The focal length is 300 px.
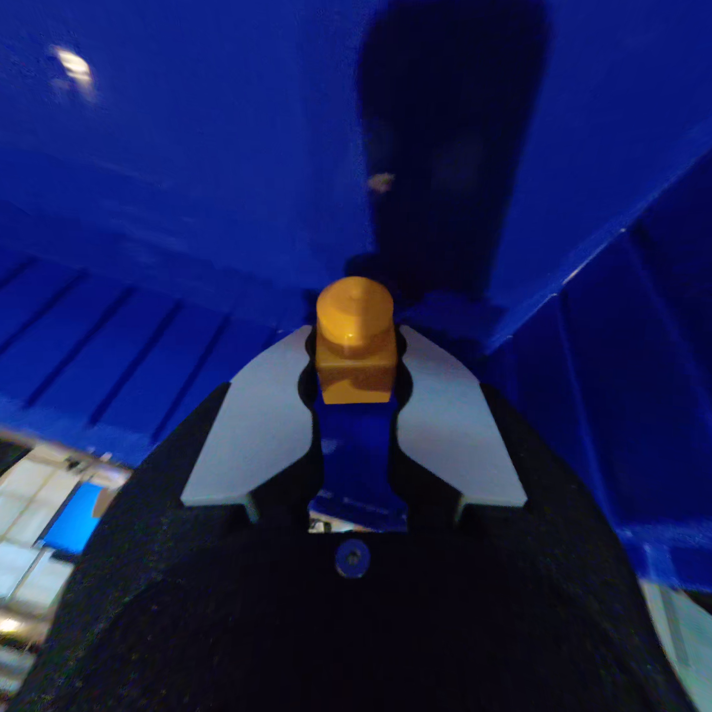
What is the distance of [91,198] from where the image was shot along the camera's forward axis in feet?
0.48

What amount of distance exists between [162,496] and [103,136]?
0.14 meters

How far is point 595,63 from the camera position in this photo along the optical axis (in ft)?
0.24

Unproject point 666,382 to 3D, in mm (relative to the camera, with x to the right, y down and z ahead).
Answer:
(80, 7, 77)

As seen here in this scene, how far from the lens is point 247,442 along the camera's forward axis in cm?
7.3

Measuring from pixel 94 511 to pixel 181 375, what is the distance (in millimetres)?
3619

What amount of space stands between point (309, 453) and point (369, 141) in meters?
0.10

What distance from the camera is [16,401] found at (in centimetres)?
14.7

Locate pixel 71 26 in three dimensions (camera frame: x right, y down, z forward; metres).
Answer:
(-0.087, -0.101, 0.092)

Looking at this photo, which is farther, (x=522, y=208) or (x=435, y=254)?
(x=435, y=254)

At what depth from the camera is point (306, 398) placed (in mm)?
100

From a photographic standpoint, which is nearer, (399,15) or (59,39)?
(399,15)

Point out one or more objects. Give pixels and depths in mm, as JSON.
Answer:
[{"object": "orange block", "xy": [355, 346], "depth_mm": 101}, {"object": "blue bin", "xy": [193, 172], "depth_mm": 124}]

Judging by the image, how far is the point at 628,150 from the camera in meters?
0.09

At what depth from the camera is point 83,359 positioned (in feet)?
0.54

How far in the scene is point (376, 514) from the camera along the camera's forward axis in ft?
0.49

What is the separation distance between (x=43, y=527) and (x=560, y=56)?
21.575 feet

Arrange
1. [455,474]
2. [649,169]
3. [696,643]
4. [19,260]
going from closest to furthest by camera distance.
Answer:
1. [455,474]
2. [649,169]
3. [19,260]
4. [696,643]
